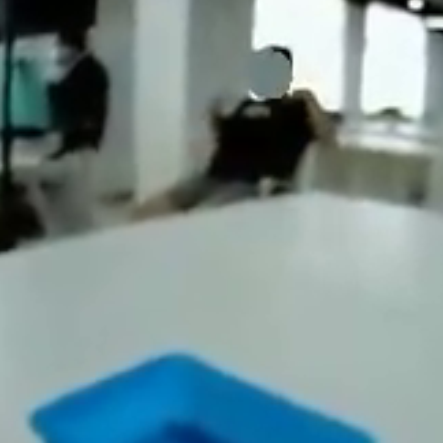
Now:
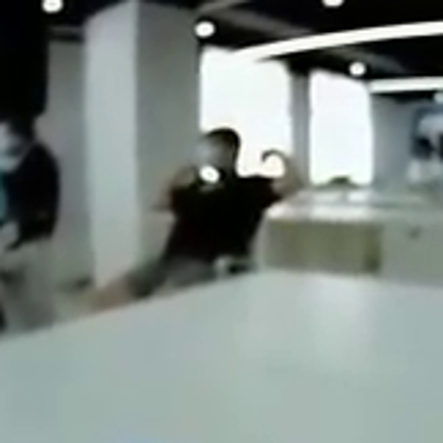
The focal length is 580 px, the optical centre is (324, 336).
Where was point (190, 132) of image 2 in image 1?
[242, 52]
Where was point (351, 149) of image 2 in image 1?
[404, 81]
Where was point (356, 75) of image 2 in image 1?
[414, 9]
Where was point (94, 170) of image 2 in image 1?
[142, 85]
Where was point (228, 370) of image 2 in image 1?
[266, 286]
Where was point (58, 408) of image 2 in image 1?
[91, 313]
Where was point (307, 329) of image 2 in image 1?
[349, 252]
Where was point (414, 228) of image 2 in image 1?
out of view
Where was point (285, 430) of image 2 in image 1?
[321, 349]
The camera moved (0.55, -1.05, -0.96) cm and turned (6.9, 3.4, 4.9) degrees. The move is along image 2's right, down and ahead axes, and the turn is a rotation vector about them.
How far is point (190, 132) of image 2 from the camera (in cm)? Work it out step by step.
Match in image 1: (242, 52)
Lens distortion: too large to triangulate
Depth ≈ 404.2 cm
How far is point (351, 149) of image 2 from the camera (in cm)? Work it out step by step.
Match in image 1: (404, 81)
Lens distortion: too large to triangulate
Depth ≈ 533.9 cm
